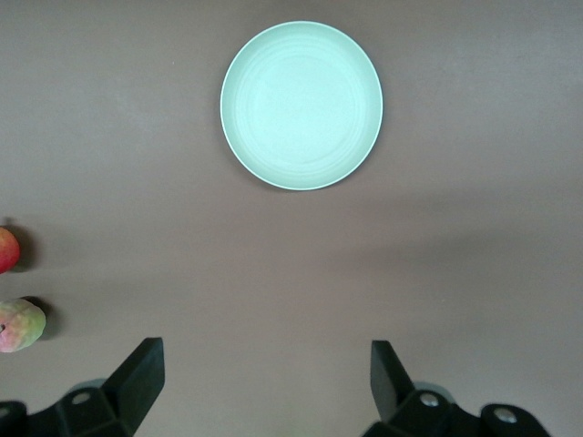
Is the gap between the camera and point 76,202 smaller than 100 centimeters? (yes/no)
=> yes
Tell me how far into the scene point 526,85 sits, measured from the camera.
=> 50.9 centimeters
i need the depth for point 267,342
=> 59.4 centimeters
